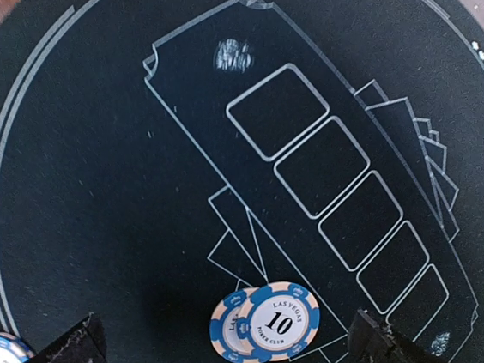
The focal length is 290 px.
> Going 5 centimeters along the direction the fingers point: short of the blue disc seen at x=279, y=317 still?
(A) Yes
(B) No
B
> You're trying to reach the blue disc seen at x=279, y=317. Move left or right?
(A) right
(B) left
A
